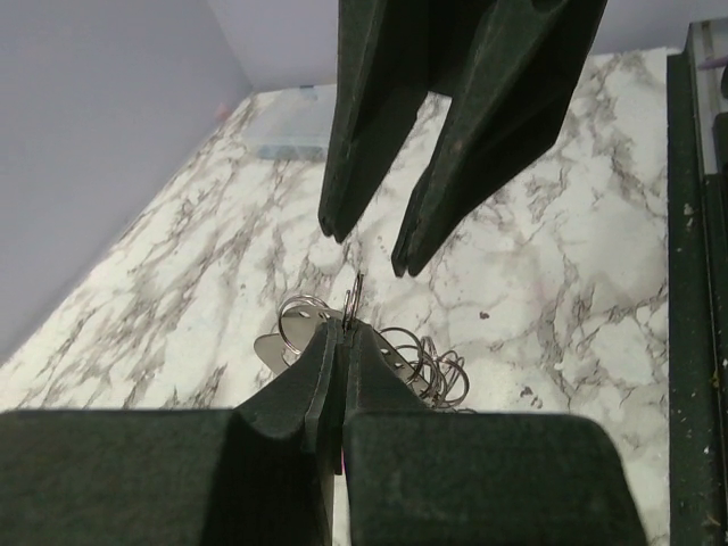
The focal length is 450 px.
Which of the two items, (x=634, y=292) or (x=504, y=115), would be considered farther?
(x=634, y=292)

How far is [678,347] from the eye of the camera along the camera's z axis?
330mm

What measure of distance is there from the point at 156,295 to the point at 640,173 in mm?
565

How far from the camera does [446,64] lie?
6.34 inches

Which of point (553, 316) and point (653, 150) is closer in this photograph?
point (553, 316)

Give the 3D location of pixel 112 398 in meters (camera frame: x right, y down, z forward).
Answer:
(-0.268, 0.126, 0.462)

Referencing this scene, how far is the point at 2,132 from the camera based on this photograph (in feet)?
1.77

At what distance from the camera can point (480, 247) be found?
0.45 metres

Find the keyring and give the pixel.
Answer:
[292, 303]

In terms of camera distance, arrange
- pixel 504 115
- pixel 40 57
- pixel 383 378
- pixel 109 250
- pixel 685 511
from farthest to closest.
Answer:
1. pixel 109 250
2. pixel 40 57
3. pixel 685 511
4. pixel 504 115
5. pixel 383 378

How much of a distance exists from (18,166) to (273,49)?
0.47 m

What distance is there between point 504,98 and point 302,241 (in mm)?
433

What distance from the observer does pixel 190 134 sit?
791 millimetres

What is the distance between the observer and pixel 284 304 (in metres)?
0.48

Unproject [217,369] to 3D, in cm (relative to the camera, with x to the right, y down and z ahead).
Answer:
(-15.0, 9.1, 44.5)

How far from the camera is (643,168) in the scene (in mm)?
449

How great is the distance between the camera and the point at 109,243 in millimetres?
671

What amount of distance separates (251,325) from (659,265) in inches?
15.21
